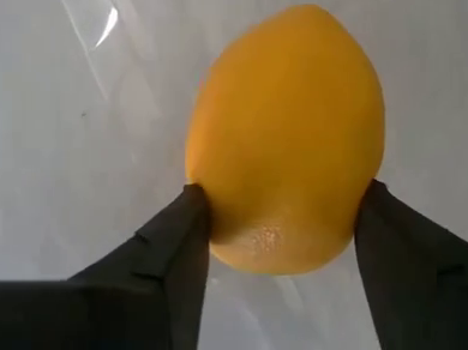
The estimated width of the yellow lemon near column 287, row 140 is 5 cm.
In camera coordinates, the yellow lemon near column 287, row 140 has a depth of 9 cm.
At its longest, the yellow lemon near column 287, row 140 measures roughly 7 cm.
